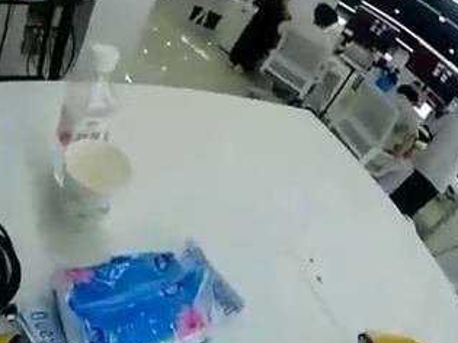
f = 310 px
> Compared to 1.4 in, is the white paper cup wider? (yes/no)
Yes.
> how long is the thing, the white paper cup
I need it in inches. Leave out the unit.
3.5
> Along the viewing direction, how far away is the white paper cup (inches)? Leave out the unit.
11.5
